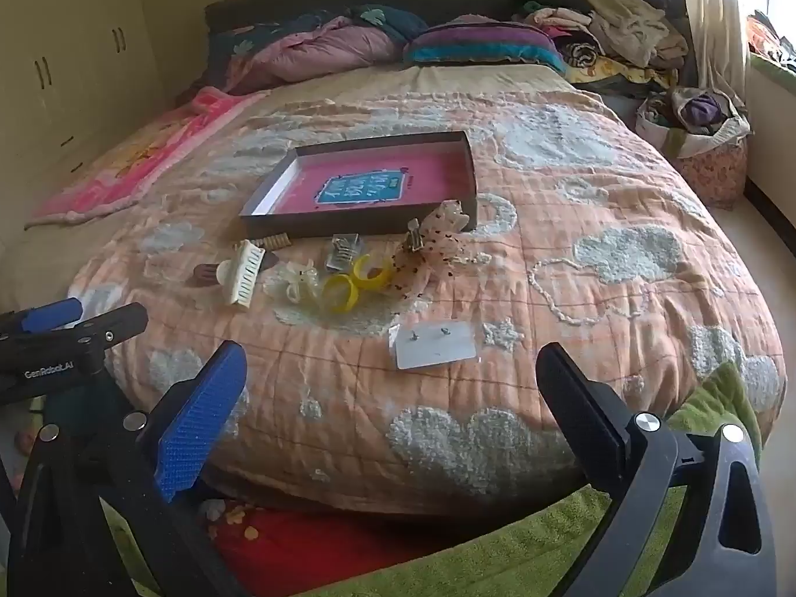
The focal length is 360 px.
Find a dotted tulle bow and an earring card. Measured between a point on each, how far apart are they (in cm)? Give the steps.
Dotted tulle bow: pixel (436, 244), depth ≈ 31.1 cm
Earring card: pixel (436, 345), depth ≈ 28.4 cm
Gap in the image plane ≈ 8.4 cm
Depth gap = 31.1 - 28.4 = 2.7 cm
Total distance = √(gap in the image plane² + depth gap²) = √(8.4² + 2.7²) = 8.8 cm
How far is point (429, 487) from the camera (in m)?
0.24
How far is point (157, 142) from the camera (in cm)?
98.5
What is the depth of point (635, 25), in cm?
116.6
